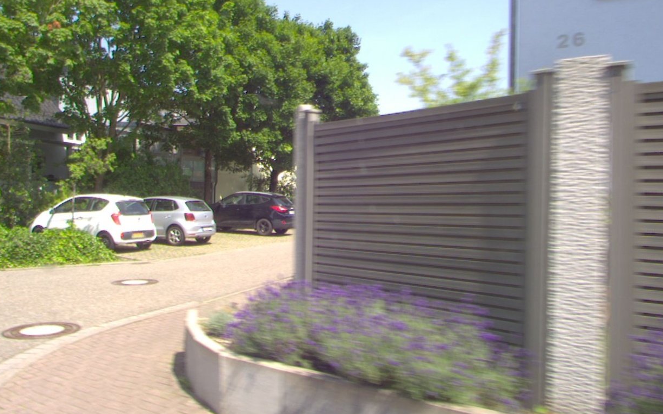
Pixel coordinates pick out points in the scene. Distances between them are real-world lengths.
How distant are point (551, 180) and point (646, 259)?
1.95 feet

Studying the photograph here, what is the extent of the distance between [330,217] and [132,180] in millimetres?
16829

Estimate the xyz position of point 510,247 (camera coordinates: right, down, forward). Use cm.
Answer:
(105, 23, 319)

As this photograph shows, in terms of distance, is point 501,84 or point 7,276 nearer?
point 501,84

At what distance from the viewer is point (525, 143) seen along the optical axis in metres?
3.11

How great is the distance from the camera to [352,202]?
160 inches

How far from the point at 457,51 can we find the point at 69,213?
12970 mm

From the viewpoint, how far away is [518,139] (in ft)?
10.4

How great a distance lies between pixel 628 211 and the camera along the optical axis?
281cm

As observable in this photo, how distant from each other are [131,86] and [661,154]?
658 inches

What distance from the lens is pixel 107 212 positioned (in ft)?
45.5

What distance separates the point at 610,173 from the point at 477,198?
0.76 meters

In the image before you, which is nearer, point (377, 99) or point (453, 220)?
point (453, 220)

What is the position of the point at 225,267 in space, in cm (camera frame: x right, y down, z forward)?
(-230, 124, 1148)

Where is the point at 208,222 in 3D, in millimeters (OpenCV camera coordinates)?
(-3889, 471, 16773)

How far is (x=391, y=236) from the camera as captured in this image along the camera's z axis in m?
3.85

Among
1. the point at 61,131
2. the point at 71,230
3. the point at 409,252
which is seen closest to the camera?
the point at 409,252

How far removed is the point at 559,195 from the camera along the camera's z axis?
9.66 feet

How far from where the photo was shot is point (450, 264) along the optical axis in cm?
345

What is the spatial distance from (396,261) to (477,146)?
97 cm

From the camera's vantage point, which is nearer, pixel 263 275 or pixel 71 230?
pixel 263 275

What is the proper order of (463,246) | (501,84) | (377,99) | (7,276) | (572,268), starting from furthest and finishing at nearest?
1. (377,99)
2. (7,276)
3. (501,84)
4. (463,246)
5. (572,268)

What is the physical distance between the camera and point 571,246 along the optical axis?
293 centimetres
